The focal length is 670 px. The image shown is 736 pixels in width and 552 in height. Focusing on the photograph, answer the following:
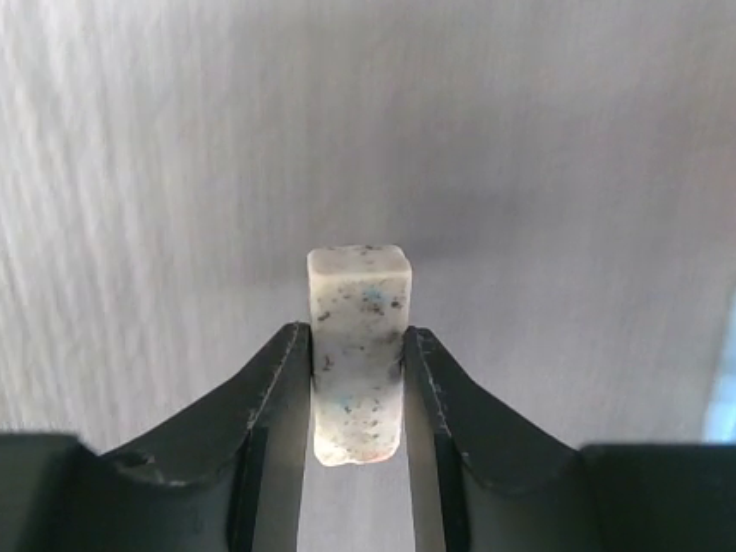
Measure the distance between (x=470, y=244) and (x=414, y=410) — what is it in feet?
0.236

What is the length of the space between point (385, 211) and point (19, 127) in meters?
0.084

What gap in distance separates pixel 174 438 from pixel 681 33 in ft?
0.468

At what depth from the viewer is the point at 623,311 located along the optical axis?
19.1 cm

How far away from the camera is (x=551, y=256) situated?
0.178 metres

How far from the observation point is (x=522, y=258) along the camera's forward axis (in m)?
0.177

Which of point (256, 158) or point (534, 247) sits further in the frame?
point (534, 247)

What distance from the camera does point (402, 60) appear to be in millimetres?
147

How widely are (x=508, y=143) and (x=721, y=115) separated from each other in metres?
0.055

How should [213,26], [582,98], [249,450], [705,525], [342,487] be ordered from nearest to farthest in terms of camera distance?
[705,525] < [249,450] < [213,26] < [582,98] < [342,487]

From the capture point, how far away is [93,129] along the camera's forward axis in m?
0.144

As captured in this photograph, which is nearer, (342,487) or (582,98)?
(582,98)

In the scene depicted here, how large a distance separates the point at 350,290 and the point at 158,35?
0.066 meters

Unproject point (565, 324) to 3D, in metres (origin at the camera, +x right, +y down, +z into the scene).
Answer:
(0.056, 0.014, 0.191)

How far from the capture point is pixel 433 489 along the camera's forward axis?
0.080 m

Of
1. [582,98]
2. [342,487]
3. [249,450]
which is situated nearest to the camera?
[249,450]

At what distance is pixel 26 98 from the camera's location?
0.139 meters

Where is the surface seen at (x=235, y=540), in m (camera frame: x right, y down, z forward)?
(-0.013, 0.027, 0.069)

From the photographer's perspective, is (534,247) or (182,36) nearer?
(182,36)

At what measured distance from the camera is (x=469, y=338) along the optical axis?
0.616 feet

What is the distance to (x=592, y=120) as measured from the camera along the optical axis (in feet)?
0.529

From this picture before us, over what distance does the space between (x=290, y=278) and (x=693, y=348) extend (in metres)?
0.124

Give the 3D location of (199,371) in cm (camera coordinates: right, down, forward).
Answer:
(-4.5, 2.5, 17.9)
